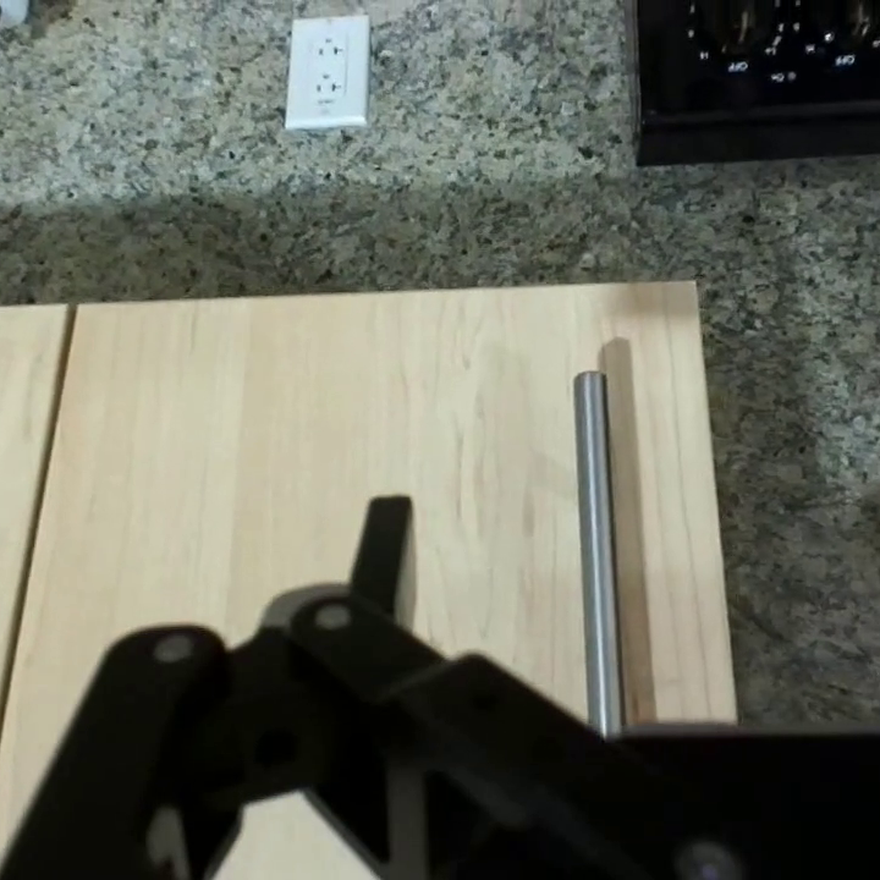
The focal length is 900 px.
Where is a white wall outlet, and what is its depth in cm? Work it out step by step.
Pixel: (329, 75)
Opposite edges: (287, 72), (368, 72)
Span in pixels = 368 - 287 = 81 px
Physical span ≈ 7.0 cm
Distance = focal length · physical span / span in pixels = 900 · 7.0 / 81 = 77.8 cm
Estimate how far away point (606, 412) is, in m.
0.306
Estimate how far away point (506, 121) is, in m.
0.741
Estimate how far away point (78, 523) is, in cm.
33.1
